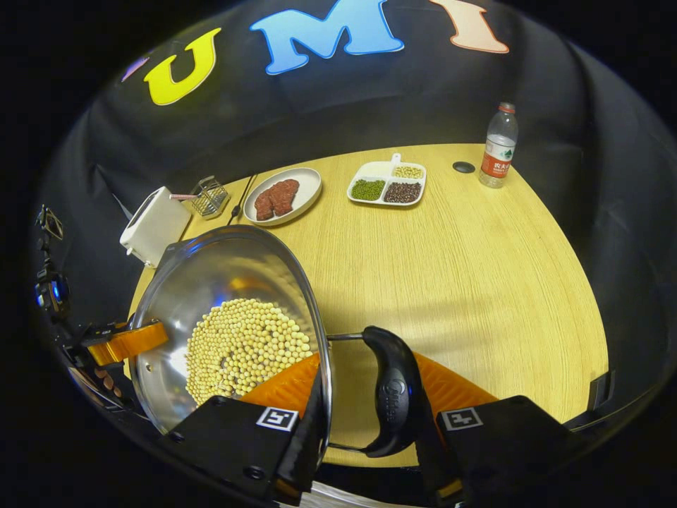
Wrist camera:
farthest of the spot at pixel (486, 128) and the tabletop at (479, 281): The spot at pixel (486, 128).
estimated depth of the bottle at (498, 147): 30cm.
real distance the tabletop at (479, 281) to the bottle at (498, 147): 30cm.
farther one between the spot at pixel (295, 223) and the spot at pixel (372, 268): The spot at pixel (295, 223).
the spot at pixel (194, 339) or the spot at pixel (454, 101) farther away: The spot at pixel (454, 101).
the spot at pixel (486, 128) distance from the spot at pixel (388, 174): 37cm.
Euclidean distance the spot at pixel (220, 121) to the spot at pixel (454, 101): 67cm.
